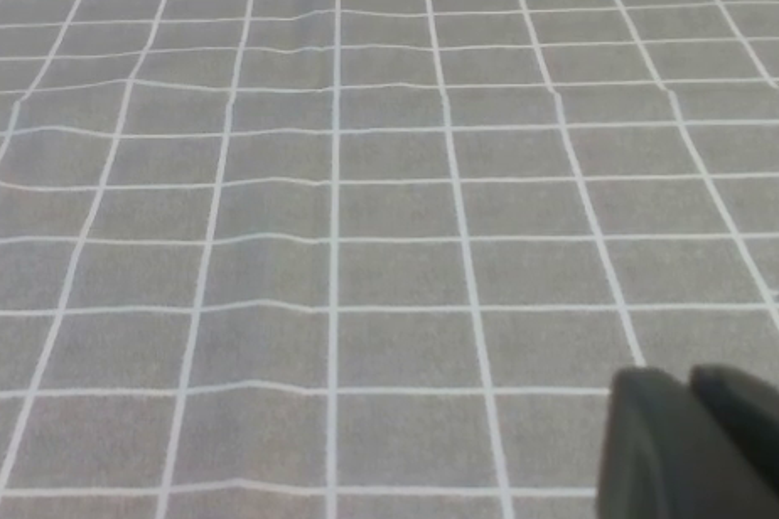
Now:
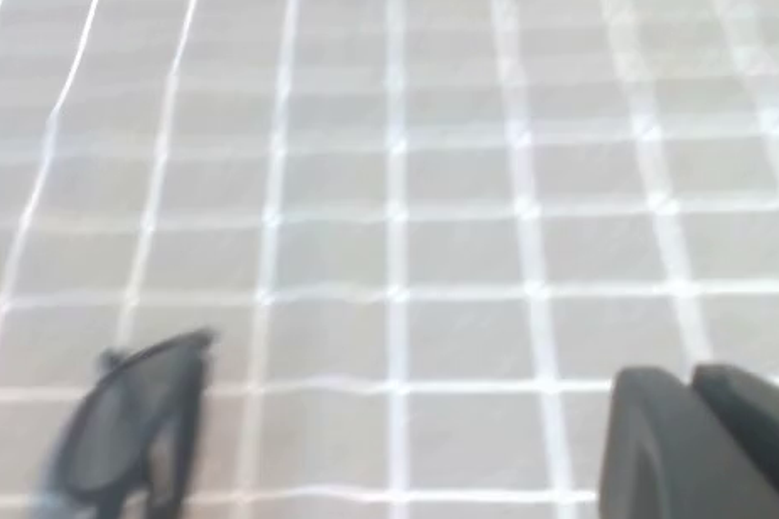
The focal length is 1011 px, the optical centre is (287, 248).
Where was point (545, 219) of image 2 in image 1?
[474, 185]
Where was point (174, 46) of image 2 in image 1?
[137, 58]
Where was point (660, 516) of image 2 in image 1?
on the gripper
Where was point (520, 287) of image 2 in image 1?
[450, 234]
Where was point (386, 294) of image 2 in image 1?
[326, 239]
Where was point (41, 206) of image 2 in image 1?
[1, 172]
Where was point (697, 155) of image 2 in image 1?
[614, 140]
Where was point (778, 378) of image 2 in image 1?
[688, 301]
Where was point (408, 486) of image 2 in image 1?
[341, 381]
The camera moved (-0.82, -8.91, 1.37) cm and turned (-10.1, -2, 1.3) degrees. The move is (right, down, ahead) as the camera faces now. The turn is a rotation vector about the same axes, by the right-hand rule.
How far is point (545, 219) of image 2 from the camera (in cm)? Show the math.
Same point in image 1: (474, 185)
Lens distortion: small
With the camera's turn undone = (474, 185) rotated by (10.1, 2, -1.3) degrees = (513, -4)
Disparity in y = -4 - 219 = -223 px
Pixels from centre = -4 - 248 = -252 px
Depth = (focal length * move down - pixels from centre * move ahead) / disparity = (1011 * (-8.91) - (-252) * 1.37) / (-223) = (-9008.01 - (-345.24)) / (-223) = -8662.77 / (-223) = 38.8 cm
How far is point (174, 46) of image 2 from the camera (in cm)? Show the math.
Same point in image 1: (137, 58)
Lens distortion: small
With the camera's turn undone = (137, 58) rotated by (10.1, 2, -1.3) degrees = (160, -130)
Disparity in y = -130 - 46 = -176 px
Pixels from centre = -130 - 248 = -378 px
Depth = (focal length * move down - pixels from centre * move ahead) / disparity = (1011 * (-8.91) - (-378) * 1.37) / (-176) = (-9008.01 - (-517.86)) / (-176) = -8490.15 / (-176) = 48.2 cm
